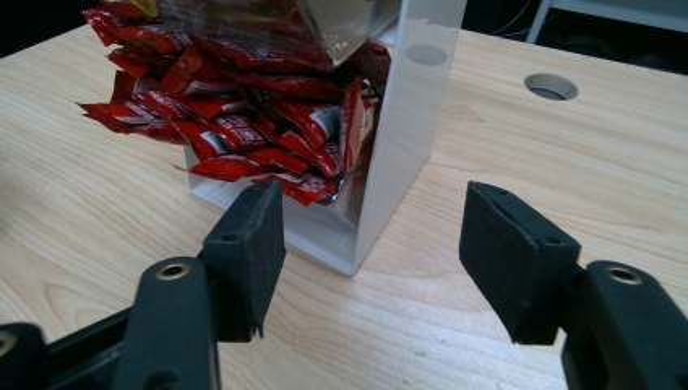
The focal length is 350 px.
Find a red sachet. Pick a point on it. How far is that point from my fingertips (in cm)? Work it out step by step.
Where the fingertips would meet: at (371, 215), depth ≈ 11.2 cm
Red sachet: at (226, 168), depth ≈ 14.0 cm
Ahead = object depth - fingertip depth = 14.0 - 11.2 = 2.8 cm
Right of the fingertips ≈ -5.5 cm
Down from the fingertips ≈ -1.7 cm
Straight-line distance = √(ahead² + right² + down²) = √(2.8² + (-5.5)² + (-1.7)²) = 6.4 cm
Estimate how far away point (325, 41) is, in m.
0.10
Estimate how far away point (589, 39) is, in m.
1.71
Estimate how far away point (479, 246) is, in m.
0.10
